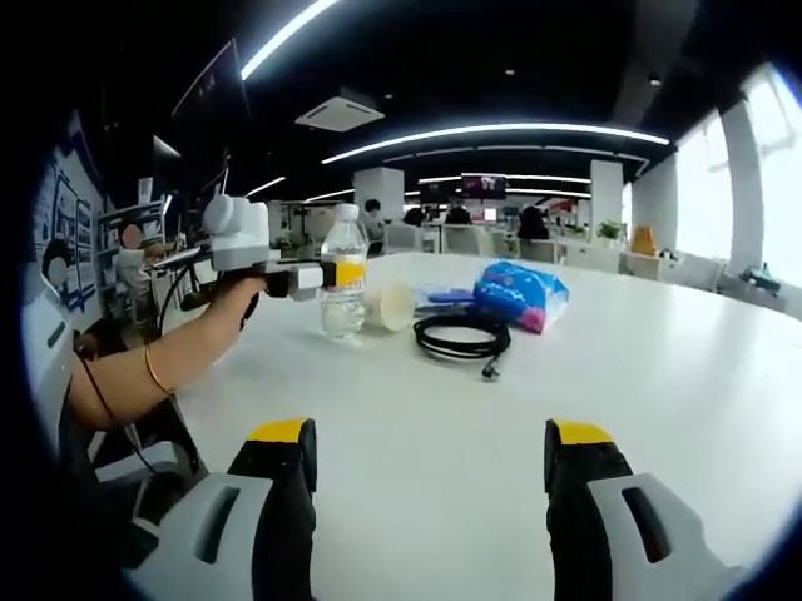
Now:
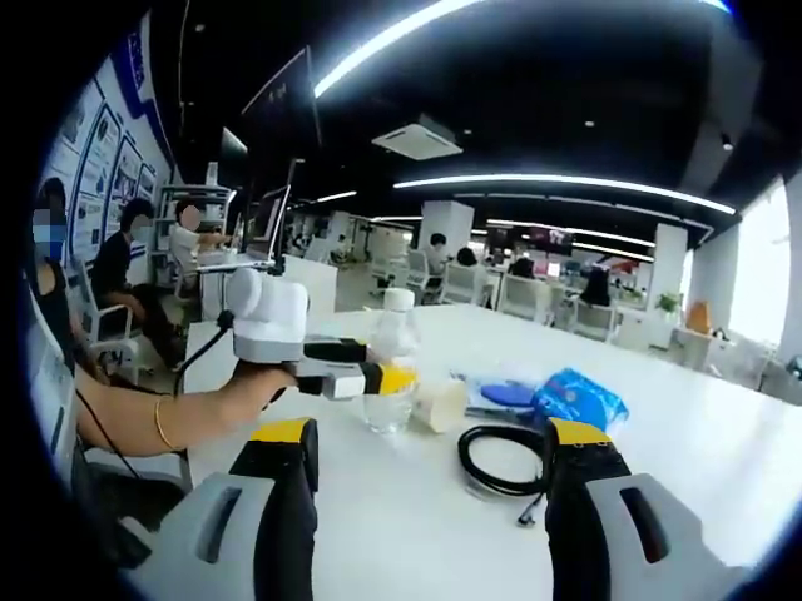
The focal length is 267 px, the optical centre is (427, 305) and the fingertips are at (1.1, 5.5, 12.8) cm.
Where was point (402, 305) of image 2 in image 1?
[348, 216]
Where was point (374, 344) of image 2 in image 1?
[326, 250]
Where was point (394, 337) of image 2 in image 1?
[344, 240]
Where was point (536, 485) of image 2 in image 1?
[494, 344]
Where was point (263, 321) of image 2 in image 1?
[237, 230]
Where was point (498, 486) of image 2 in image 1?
[458, 352]
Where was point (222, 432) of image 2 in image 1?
[209, 358]
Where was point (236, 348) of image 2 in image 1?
[214, 265]
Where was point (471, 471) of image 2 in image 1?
[430, 342]
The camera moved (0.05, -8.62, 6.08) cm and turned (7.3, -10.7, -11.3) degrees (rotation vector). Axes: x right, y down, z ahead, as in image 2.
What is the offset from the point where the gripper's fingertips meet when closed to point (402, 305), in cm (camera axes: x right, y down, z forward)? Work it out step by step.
In image 1: (348, 216)
Lens distortion: too large to triangulate
Depth ≈ 28.2 cm
Right of the camera = (x − centre x) × depth ÷ focal length = (402 − 427) × 28.2 ÷ 267 = -2.6 cm
Down from the camera = (y − centre y) × depth ÷ focal length = (305 − 305) × 28.2 ÷ 267 = 0.0 cm
From the fingertips = (right, down, depth) − fingertips = (-2.6, 0.0, 28.2) − (1.1, 5.5, 12.8) = (-3.7, -5.5, 15.4) cm
Between the fingers? no
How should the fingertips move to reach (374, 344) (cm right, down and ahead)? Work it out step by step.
In image 1: (326, 250)
Lens distortion: too large to triangulate
Depth ≈ 28.3 cm
Right of the camera ≈ -5.8 cm
Down from the camera ≈ 4.3 cm
From the fingertips = (right, down, depth) − fingertips = (-5.8, 4.3, 28.3) − (1.1, 5.5, 12.8) = (-6.9, -1.2, 15.5) cm
Between the fingers? no
